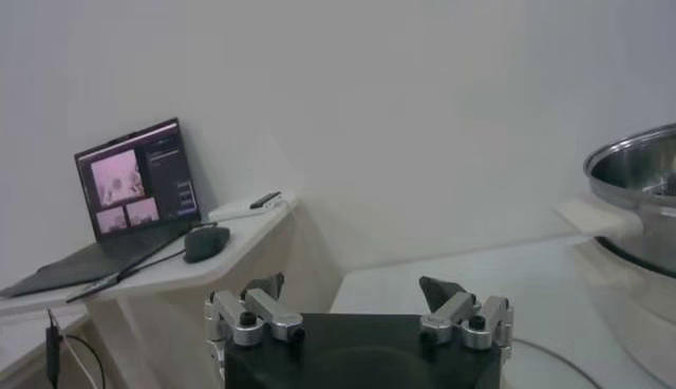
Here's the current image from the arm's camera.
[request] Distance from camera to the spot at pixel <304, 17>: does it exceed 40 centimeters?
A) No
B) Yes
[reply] B
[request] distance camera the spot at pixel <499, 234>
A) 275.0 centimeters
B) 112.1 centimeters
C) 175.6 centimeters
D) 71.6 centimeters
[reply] D
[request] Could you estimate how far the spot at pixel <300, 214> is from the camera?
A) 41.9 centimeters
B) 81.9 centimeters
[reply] B
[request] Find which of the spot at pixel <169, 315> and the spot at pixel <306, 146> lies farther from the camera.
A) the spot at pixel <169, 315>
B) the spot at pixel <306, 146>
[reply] A
